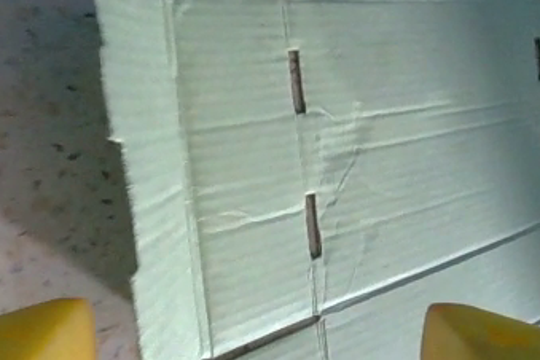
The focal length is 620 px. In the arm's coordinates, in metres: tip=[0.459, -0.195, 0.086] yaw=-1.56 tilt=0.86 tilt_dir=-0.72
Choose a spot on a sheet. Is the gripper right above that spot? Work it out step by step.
Sheet: pixel (408, 109)
Going straight down, the gripper lands at: (139, 298)
Gap right in the picture: about 0.122 m
Gap up in the picture: about 0.051 m
Picture right, in the arm's axes = (cos(yaw), sin(yaw)) = (cos(-1.56), sin(-1.56)) = (0.011, -1.000)
Picture up, in the arm's axes = (-sin(yaw), cos(yaw)) = (1.000, 0.011)
Move = gap right * picture right + gap up * picture up = 0.122 * (0.011, -1.000) + 0.051 * (1.000, 0.011) = (0.052, -0.121) m
Target = tip + move = (0.459, -0.195) + (0.052, -0.121) = (0.511, -0.316) m
Distance to move = sqrt(0.052^2 + (-0.121)^2) = 0.132 m
Lined up (within 0.02 m)? 0.132 >= 0.02, so no
